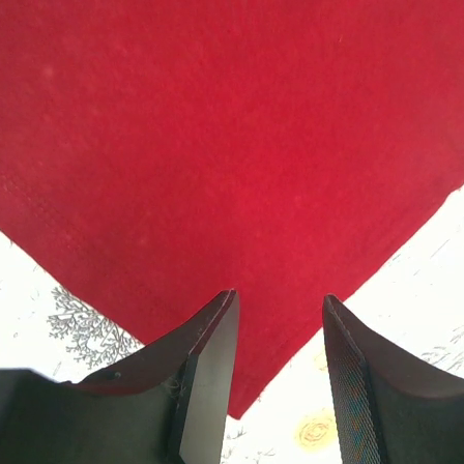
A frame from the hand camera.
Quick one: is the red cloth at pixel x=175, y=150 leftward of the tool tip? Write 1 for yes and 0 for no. 1
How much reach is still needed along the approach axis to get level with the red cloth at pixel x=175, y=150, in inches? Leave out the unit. 2.8
